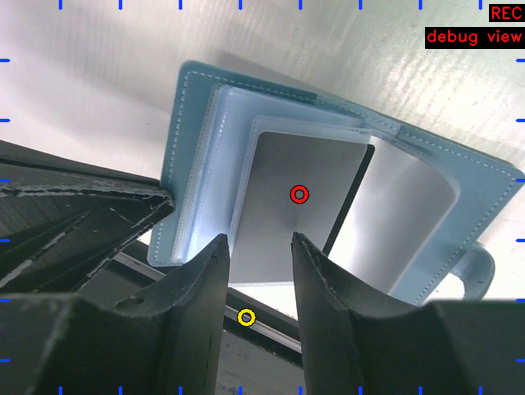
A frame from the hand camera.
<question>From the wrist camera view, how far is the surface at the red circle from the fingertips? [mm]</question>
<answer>29 mm</answer>
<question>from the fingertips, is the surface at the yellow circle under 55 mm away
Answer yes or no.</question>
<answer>no</answer>
